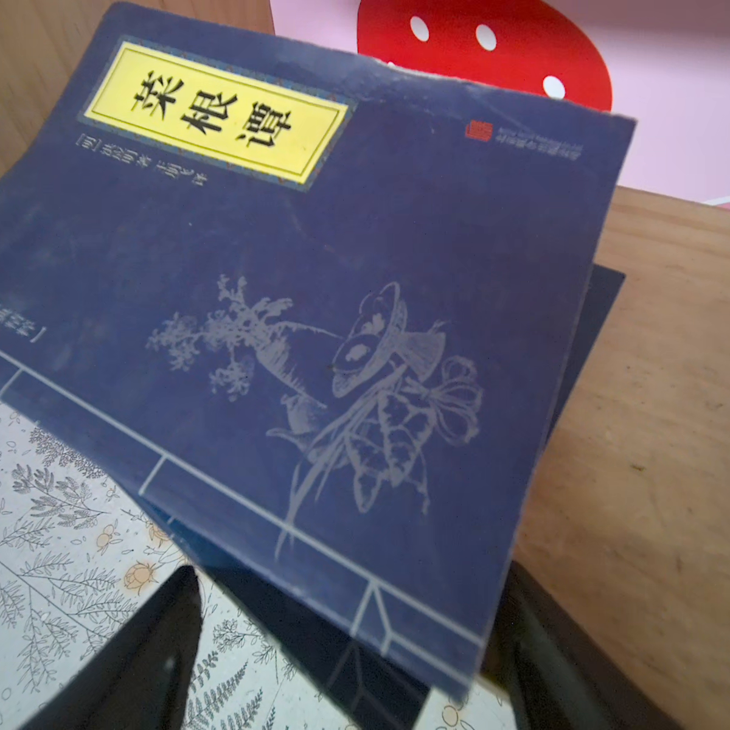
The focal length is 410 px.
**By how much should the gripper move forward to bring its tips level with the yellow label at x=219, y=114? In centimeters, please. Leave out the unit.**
9

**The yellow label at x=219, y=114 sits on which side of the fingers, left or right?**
left

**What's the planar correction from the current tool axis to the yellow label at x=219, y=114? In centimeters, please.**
left by 4, then up by 9

